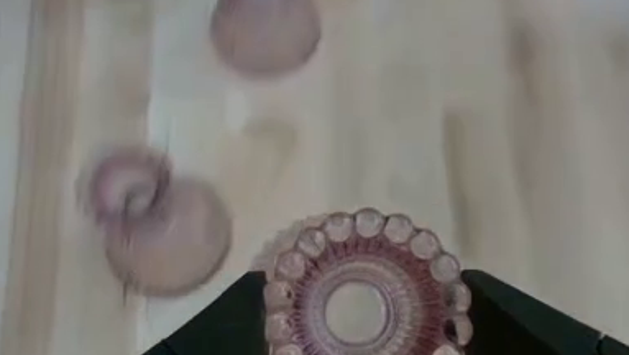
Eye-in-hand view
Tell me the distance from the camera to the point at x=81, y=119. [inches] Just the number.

12.6

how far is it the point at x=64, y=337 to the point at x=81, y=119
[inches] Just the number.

5.0

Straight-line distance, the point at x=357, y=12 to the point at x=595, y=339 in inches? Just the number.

12.2

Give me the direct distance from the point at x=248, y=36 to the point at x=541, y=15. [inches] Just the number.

7.7

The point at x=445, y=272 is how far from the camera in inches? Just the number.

4.1

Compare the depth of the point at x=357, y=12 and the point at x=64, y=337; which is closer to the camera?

point at x=64, y=337

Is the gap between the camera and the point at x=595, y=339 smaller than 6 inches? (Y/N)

Y.

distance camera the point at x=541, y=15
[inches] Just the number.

14.1

